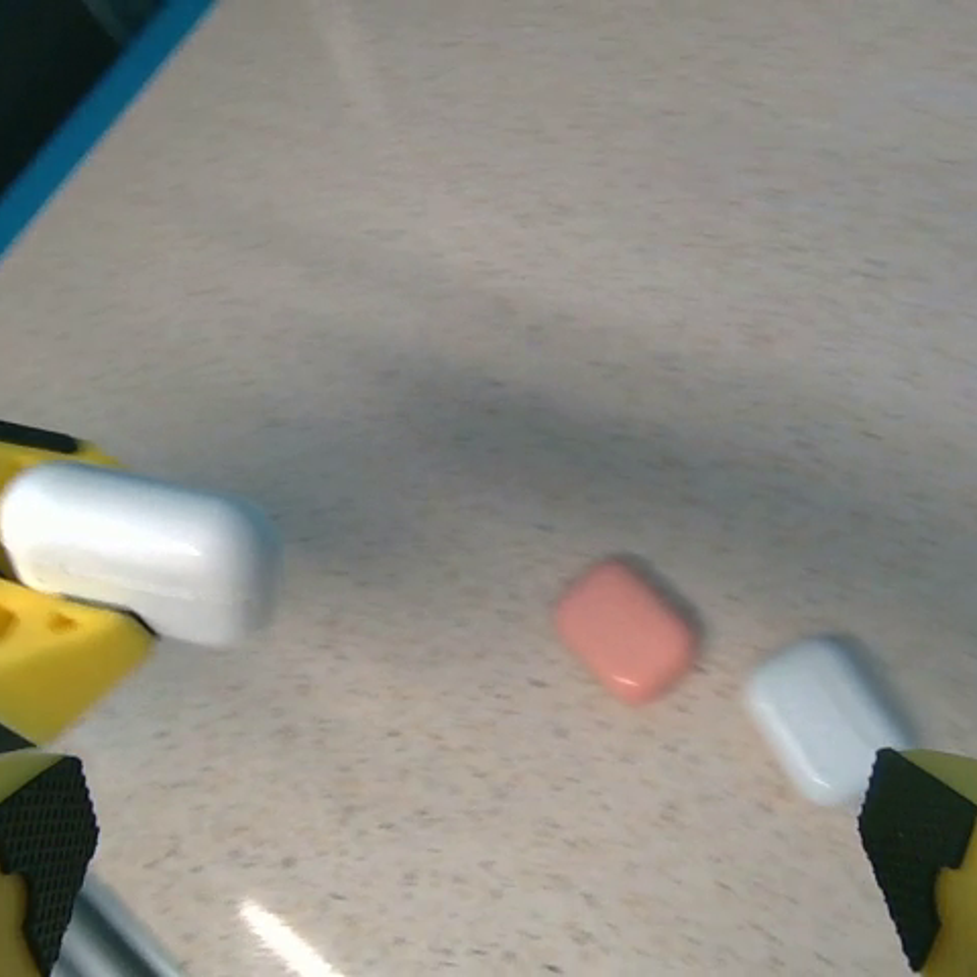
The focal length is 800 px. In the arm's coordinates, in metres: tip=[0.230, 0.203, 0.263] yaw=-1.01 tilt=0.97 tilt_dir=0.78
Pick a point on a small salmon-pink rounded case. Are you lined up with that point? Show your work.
Small salmon-pink rounded case: at (625, 629)
Spot straight below the gripper: (673, 874)
Error right in the picture ≈ -0.006 m
Error up in the picture ≈ 0.091 m
Picture right, in the arm's axes = (cos(yaw), sin(yaw)) = (cos(-1.01), sin(-1.01)) = (0.532, -0.847)
Picture up, in the arm's axes = (-sin(yaw), cos(yaw)) = (0.847, 0.532)
Move = error right × picture right + error up × picture up = -0.006 × (0.532, -0.847) + 0.091 × (0.847, 0.532) = (0.074, 0.053) m
Target = tip + move = (0.230, 0.203) + (0.074, 0.053) = (0.304, 0.256) m
Distance to move = √(0.074² + 0.053²) = 0.091 m
Lined up (within 0.02 m)? 0.091 ≥ 0.02, so no
